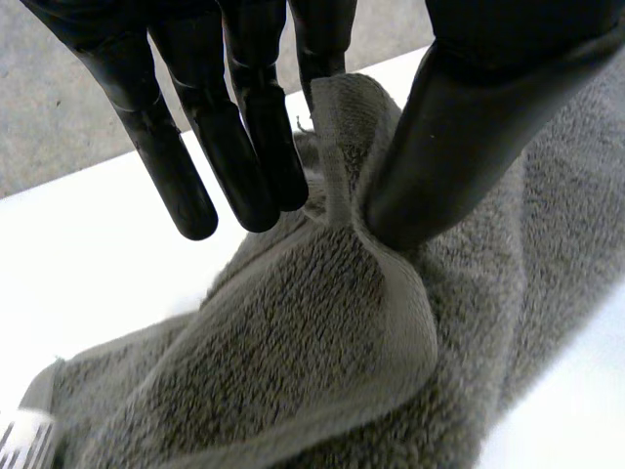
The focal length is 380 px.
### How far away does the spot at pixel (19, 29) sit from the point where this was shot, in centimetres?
51.4

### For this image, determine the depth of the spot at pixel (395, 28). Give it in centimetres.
74.6

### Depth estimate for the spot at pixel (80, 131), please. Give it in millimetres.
586

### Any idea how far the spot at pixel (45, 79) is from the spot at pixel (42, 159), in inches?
4.6

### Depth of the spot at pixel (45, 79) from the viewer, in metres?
0.545

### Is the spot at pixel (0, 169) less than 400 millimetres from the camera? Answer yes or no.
No.

